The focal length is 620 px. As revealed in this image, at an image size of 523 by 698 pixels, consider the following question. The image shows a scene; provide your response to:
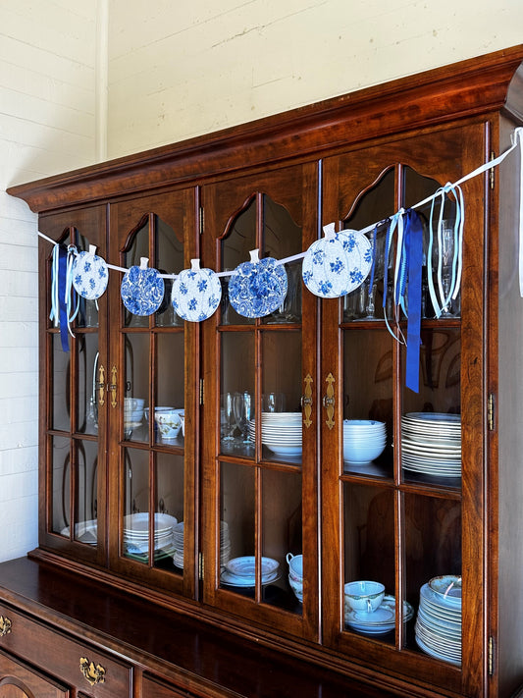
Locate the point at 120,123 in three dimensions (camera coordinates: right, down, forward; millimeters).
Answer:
(-547, -874, 2402)

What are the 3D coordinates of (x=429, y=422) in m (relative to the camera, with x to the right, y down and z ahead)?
(0.34, 0.15, 1.26)

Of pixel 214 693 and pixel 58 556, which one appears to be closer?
pixel 214 693

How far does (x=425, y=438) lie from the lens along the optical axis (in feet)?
4.13

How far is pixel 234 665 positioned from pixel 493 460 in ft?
2.42

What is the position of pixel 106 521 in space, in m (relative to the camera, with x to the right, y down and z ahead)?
(-0.47, 0.53, 1.89)

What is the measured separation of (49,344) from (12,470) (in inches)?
18.1

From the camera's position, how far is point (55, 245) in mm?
2074

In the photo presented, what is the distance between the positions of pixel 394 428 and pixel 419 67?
38.2 inches

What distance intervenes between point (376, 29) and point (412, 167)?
67 centimetres

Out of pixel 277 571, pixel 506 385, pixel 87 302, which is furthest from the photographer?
pixel 87 302

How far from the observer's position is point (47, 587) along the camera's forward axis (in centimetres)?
186

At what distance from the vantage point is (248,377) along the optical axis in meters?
1.55

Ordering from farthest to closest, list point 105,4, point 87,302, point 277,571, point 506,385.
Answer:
point 105,4 > point 87,302 > point 277,571 > point 506,385

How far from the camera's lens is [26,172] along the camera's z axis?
2.22m

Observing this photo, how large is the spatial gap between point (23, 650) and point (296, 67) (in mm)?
1906

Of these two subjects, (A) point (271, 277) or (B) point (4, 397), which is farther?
(B) point (4, 397)

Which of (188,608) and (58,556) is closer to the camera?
(188,608)

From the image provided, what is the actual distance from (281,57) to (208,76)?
311mm

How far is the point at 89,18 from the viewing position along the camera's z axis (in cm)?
240

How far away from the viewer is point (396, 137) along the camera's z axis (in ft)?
4.18

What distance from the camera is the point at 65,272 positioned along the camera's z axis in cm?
204

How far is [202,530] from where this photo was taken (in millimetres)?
1642
